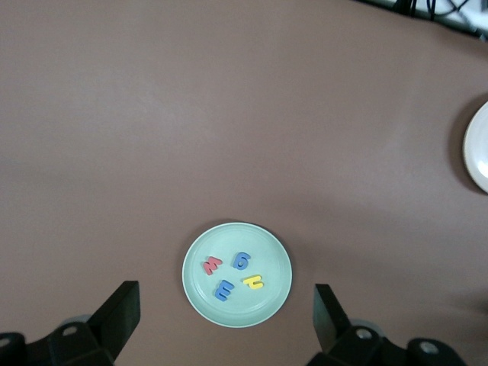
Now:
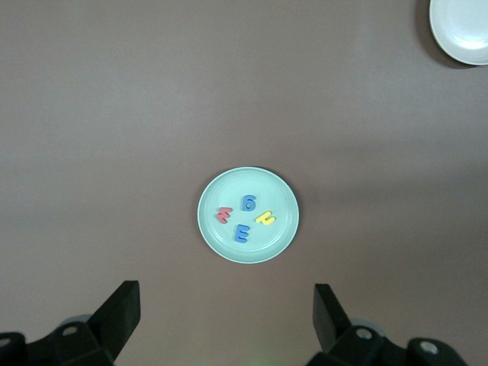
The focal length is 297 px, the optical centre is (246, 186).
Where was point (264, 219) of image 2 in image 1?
[251, 283]
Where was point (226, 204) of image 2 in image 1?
[217, 255]
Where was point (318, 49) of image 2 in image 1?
[355, 132]
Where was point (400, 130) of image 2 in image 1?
[410, 233]
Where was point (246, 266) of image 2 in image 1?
[216, 326]
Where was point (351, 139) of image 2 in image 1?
[361, 227]
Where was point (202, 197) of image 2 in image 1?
[195, 242]
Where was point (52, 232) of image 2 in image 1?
[16, 228]
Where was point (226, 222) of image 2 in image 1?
[211, 273]
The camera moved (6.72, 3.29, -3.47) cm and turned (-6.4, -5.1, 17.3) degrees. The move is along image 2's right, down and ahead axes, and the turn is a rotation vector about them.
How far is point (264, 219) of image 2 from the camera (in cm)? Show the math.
In image 1: (251, 283)
Lens distortion: small
With the camera's turn undone = (251, 283) rotated by (6.4, 5.1, -17.3) degrees = (300, 239)
Shift in x = 300 - 264 = 36 px
Pixels from centre = 300 - 246 = 54 px
Depth = (focal length × move right - pixels from centre × move ahead) / shift = (297 × 6.72 - 54 × (-3.47)) / 36 = (1995.84 - (-187.38)) / 36 = 2183.22 / 36 = 60.6 cm
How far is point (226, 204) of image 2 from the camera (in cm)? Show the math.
In image 1: (217, 255)
Lens distortion: small
With the camera's turn undone = (217, 255) rotated by (6.4, 5.1, -17.3) degrees = (260, 223)
Shift in x = 260 - 226 = 34 px
Pixels from centre = 260 - 246 = 14 px
Depth = (focal length × move right - pixels from centre × move ahead) / shift = (297 × 6.72 - 14 × (-3.47)) / 34 = (1995.84 - (-48.58)) / 34 = 2044.42 / 34 = 60.1 cm
